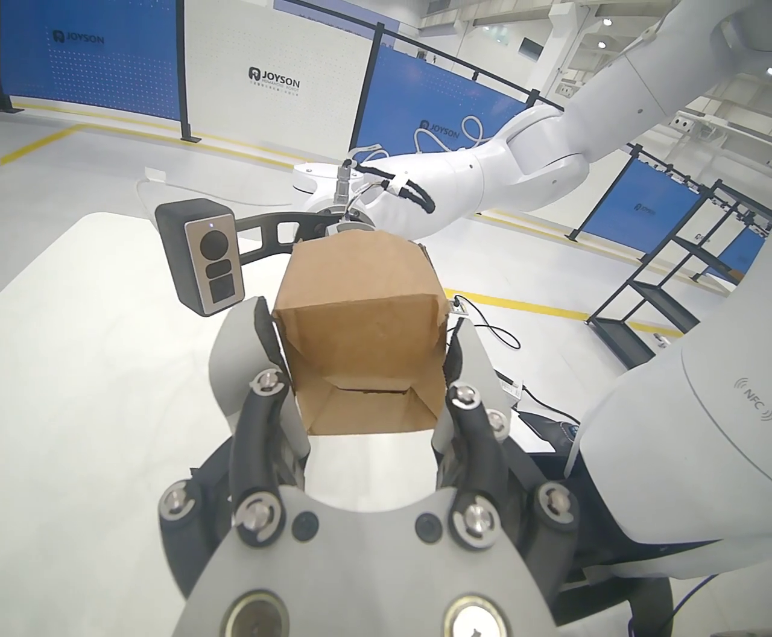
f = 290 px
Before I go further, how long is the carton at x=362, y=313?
95mm
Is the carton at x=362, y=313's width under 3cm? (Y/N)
N
